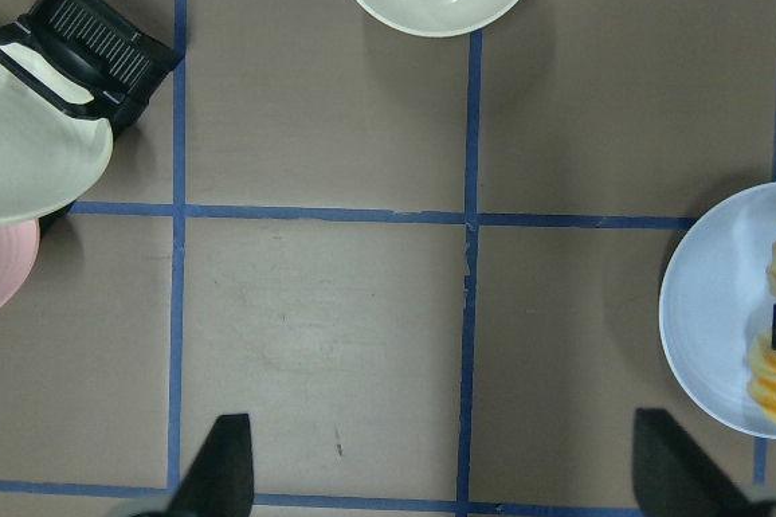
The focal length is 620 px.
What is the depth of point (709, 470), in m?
0.116
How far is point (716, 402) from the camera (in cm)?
49.2
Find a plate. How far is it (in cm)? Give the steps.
Location: (716, 298)
Endpoints: (737, 194), (737, 429)
Span in pixels = 429 − 194 = 235 px
Actual span ≈ 18.4 cm
Distance = focal length × actual span ÷ span in pixels = 620 × 18.4 ÷ 235 = 48.5 cm
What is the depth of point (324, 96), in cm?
50.6
